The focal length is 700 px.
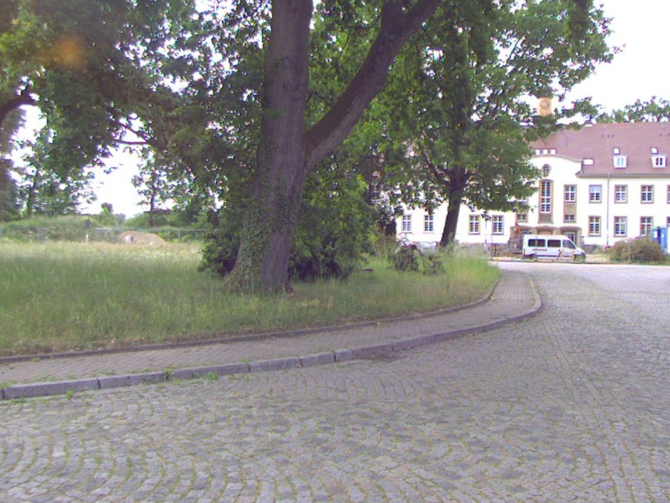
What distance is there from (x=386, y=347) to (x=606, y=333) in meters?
3.95

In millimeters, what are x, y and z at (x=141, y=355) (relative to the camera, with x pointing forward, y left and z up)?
(8855, 2460, -1262)

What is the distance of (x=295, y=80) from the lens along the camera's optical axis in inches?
545

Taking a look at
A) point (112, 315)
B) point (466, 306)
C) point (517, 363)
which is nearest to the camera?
point (517, 363)

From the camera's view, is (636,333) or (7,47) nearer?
(7,47)

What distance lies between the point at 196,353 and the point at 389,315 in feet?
16.4

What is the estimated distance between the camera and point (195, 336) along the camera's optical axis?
33.0 ft

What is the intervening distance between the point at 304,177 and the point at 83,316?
28.5 feet

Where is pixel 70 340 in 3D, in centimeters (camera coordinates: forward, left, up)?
(909, 346, -112)

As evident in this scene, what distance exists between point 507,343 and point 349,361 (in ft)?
8.68

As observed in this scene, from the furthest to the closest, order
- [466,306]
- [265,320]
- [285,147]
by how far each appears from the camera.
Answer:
[466,306], [285,147], [265,320]

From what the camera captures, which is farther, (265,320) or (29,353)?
(265,320)

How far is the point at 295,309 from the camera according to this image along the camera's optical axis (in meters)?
12.4

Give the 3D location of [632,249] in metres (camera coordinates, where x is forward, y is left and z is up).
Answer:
(56.29, -23.55, 0.15)

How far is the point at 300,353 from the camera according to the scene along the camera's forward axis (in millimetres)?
9546

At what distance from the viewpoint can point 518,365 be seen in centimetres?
887

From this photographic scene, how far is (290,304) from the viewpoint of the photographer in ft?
40.2

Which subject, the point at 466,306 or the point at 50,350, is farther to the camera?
the point at 466,306

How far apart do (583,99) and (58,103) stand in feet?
109

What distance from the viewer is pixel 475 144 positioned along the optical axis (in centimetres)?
3790

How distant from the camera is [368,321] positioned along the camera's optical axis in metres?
12.5

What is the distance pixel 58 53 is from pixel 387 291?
30.0 feet

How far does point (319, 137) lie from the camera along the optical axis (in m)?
15.0
